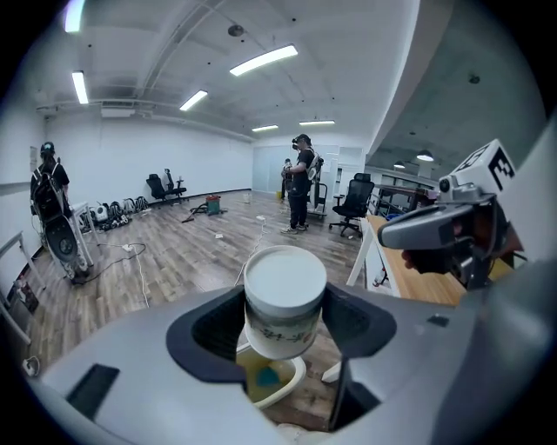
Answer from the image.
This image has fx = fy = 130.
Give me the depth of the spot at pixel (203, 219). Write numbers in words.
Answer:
two hundred fifty-three centimetres
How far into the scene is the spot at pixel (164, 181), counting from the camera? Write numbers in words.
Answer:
three hundred forty-four centimetres
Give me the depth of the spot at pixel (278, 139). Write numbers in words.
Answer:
five hundred fifty-five centimetres
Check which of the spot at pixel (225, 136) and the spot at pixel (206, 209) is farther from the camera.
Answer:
the spot at pixel (225, 136)
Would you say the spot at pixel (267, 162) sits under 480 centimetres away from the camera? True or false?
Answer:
false
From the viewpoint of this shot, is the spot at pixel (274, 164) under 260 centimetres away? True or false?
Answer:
false
